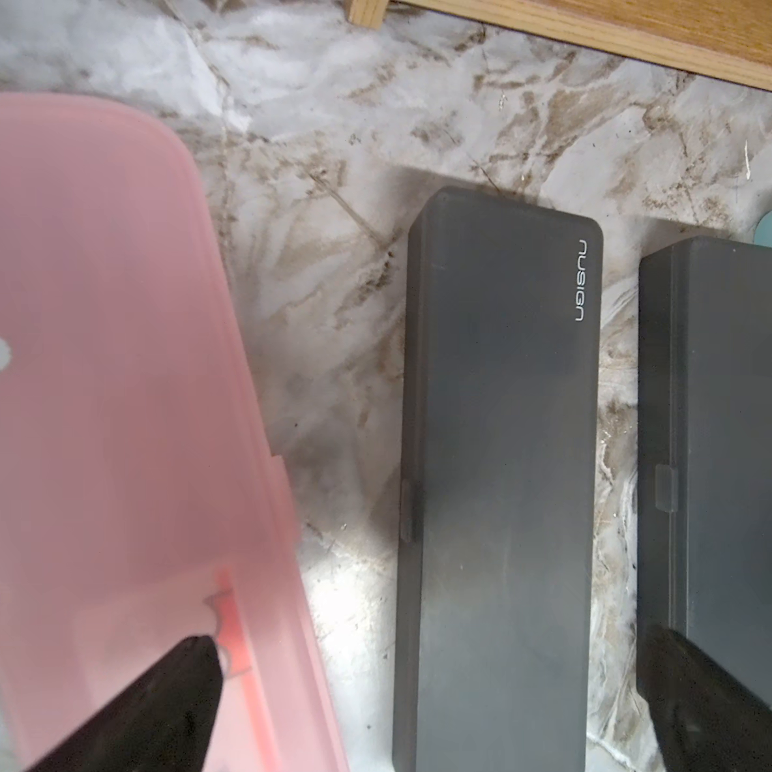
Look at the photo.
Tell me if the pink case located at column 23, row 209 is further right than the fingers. No.
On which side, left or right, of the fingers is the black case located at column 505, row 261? Right.
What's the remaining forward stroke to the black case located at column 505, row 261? Approx. 8.7 cm.
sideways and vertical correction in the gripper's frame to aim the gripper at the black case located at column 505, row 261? Right 2.5 cm, up 6.2 cm.
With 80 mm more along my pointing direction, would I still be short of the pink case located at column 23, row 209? No.
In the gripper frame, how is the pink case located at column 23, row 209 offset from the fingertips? Left 9.7 cm, up 8.0 cm, forward 5.1 cm.
